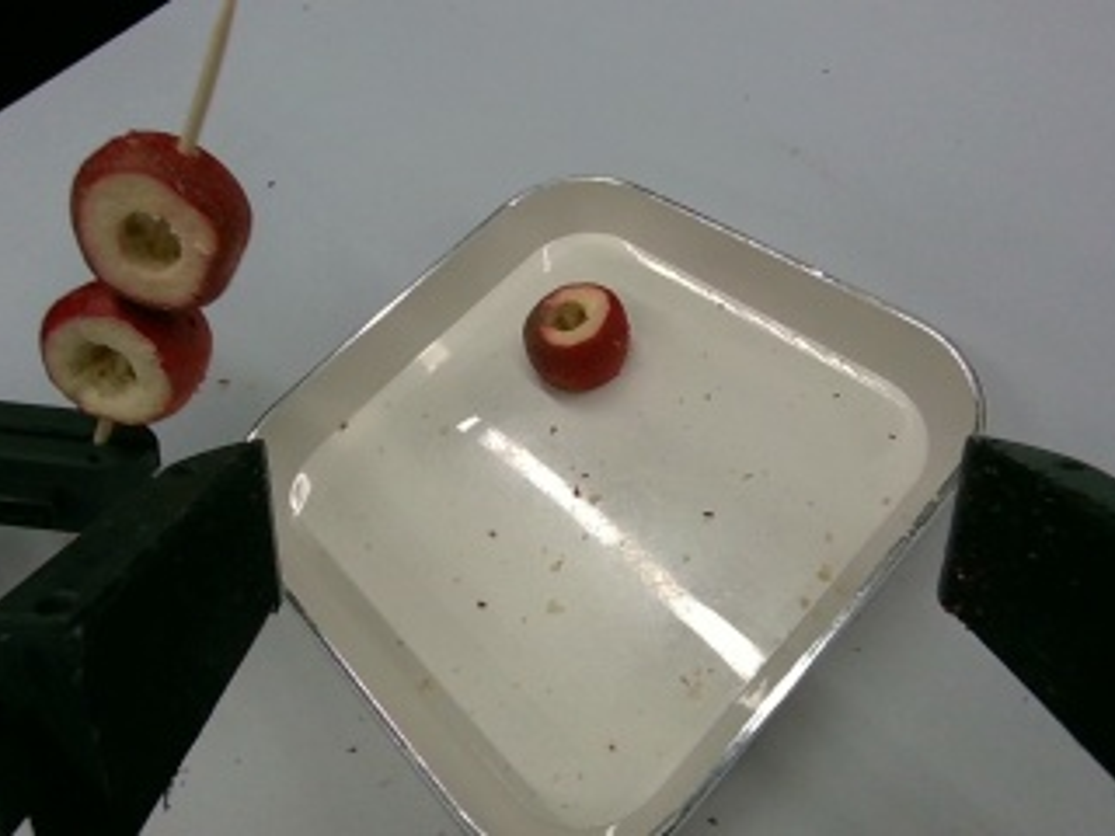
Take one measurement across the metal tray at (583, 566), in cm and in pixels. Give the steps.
Real size ≈ 15.0 cm
Opposite edges: (390, 722), (772, 256)
Size in the image = √((772 − 390)² + (722 − 256)²) = 603 px
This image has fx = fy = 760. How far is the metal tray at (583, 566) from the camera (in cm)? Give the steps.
Distance = focal length × real size / size in the image = 760 × 15.0 / 603 = 18.9 cm
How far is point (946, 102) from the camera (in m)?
0.238
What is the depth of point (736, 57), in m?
0.276
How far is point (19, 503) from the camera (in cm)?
16.5
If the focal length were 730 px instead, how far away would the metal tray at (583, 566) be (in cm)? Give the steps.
Distance = focal length × real size / size in the image = 730 × 15.0 / 603 = 18.2 cm
